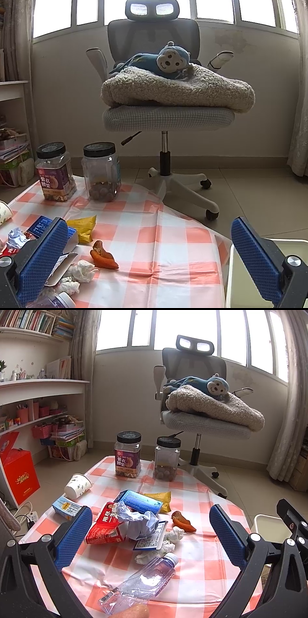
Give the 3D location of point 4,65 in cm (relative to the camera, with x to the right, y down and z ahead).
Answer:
(-119.6, -73.8, 116.3)

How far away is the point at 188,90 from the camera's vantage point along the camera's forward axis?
2.088 feet

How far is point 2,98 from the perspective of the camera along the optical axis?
103.9 cm

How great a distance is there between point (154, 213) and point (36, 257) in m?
0.465

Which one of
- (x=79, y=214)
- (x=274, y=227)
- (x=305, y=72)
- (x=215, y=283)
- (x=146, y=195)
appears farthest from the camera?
(x=305, y=72)

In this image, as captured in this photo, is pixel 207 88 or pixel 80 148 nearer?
pixel 207 88

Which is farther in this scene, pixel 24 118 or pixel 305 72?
pixel 24 118

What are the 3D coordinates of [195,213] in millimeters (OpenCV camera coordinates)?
(209, 293, 948)

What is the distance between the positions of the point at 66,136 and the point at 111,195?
1.097 metres

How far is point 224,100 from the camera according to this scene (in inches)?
26.11

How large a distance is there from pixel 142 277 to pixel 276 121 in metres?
1.508

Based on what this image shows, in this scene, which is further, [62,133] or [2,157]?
[62,133]

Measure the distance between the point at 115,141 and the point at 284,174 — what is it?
1330 mm

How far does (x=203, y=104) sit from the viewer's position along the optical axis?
66.1cm

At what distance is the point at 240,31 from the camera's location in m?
1.176

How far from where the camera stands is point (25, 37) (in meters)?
1.121

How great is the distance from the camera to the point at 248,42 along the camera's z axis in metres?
1.197

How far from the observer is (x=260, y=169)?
4.677ft

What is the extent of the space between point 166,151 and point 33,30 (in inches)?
57.06

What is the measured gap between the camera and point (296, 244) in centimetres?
35.2

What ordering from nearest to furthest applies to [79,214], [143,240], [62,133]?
[143,240]
[79,214]
[62,133]

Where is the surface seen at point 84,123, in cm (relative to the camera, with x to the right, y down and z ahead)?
(-52.2, -23.4, 145.4)

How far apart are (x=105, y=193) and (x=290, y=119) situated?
1513mm
